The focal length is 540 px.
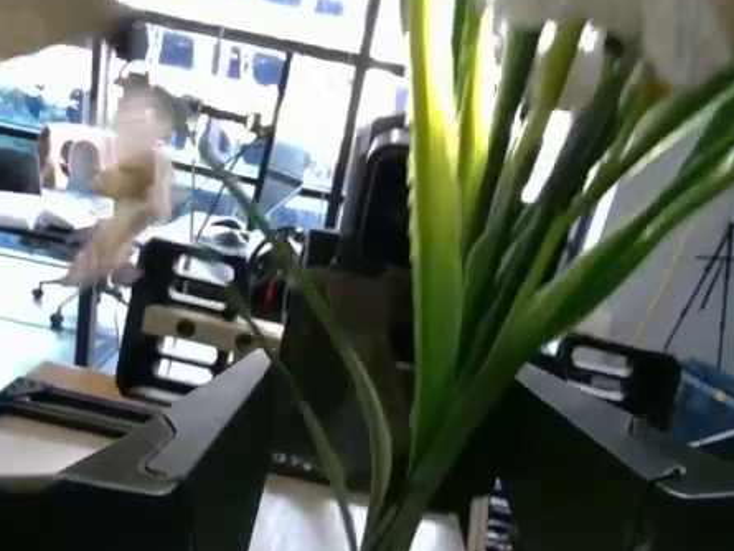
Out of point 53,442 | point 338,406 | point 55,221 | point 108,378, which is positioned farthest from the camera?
point 55,221

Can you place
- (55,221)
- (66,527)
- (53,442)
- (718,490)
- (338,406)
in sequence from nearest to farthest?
1. (66,527)
2. (718,490)
3. (338,406)
4. (53,442)
5. (55,221)

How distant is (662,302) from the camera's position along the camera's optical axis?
311.0 cm

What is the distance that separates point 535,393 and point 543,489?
16 millimetres

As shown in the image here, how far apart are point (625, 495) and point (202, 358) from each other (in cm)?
14.0

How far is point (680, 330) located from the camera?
3095 millimetres

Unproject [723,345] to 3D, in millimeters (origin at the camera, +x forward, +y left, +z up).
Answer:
(3003, -1933, -383)

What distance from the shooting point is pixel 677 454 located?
0.068m

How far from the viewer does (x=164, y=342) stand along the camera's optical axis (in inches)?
6.85

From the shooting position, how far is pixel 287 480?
31.74 inches

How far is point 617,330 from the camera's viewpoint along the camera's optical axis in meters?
3.255

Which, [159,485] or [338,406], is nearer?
[159,485]

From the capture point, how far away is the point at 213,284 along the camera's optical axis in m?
0.179

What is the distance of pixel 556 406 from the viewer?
88 millimetres

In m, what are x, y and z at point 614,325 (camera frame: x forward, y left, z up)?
(3.266, -1.468, -0.301)

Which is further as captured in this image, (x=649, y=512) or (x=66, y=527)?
(x=649, y=512)

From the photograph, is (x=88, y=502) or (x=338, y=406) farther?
(x=338, y=406)

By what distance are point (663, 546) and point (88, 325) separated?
265.3 centimetres

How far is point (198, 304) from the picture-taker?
176 millimetres

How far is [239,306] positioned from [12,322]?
10.273ft

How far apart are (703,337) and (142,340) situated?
3.470 metres

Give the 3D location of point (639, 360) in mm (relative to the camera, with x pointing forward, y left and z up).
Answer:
(193, -95, -30)
